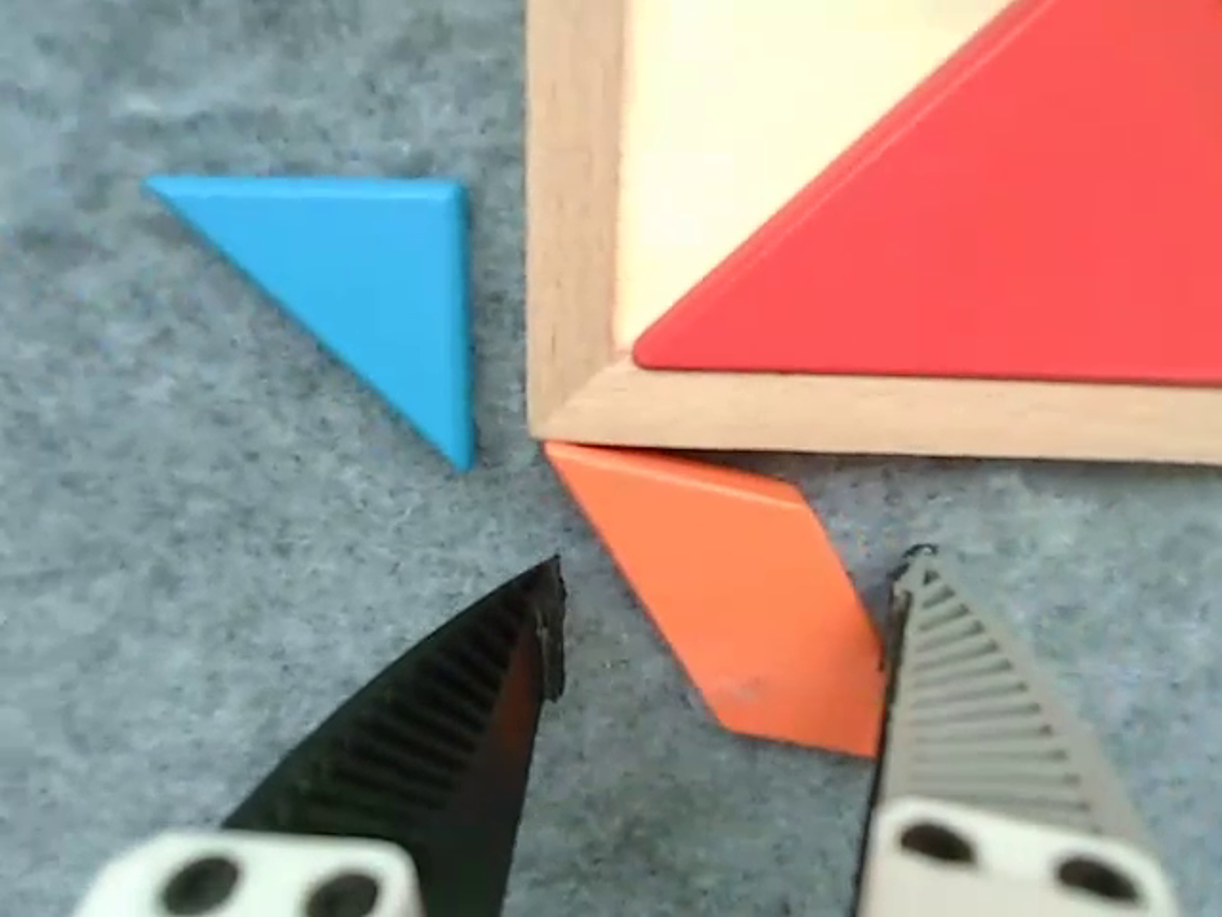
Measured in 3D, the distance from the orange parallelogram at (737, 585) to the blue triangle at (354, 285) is 60 mm.
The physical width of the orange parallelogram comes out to 26 mm.
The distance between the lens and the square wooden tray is 96 mm.
